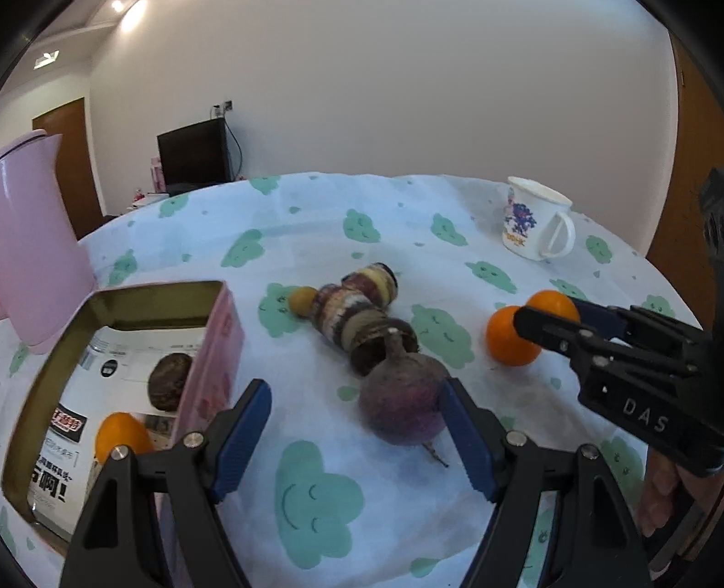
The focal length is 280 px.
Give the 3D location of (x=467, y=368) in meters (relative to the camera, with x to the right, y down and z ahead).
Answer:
(0.075, 0.052, 0.183)

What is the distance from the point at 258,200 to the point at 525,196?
34.0 centimetres

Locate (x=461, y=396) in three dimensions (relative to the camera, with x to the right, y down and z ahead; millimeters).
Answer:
(38, 39, 97)

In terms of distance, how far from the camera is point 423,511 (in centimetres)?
10.5

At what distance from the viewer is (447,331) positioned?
0.213 m

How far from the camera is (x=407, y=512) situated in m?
0.105

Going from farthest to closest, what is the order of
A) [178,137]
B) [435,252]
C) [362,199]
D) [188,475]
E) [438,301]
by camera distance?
[178,137]
[362,199]
[435,252]
[438,301]
[188,475]

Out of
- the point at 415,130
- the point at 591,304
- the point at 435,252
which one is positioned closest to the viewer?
the point at 591,304

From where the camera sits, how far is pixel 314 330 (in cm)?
20.7

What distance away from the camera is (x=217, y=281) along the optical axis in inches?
6.81

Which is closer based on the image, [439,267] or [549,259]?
[439,267]

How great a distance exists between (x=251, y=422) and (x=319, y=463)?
0.058m

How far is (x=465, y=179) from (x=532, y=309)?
13.93 inches

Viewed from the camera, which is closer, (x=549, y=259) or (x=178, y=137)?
(x=549, y=259)

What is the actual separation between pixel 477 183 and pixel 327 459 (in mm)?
450

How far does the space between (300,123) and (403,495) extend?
5.154 ft

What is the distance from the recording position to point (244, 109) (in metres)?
1.292

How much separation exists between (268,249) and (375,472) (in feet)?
0.838

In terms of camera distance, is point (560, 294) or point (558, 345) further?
point (560, 294)

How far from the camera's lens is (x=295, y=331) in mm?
205

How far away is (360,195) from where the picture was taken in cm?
36.2

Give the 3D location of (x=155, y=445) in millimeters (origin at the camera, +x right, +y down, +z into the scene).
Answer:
(-124, 89, 114)

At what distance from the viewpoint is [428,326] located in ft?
0.706
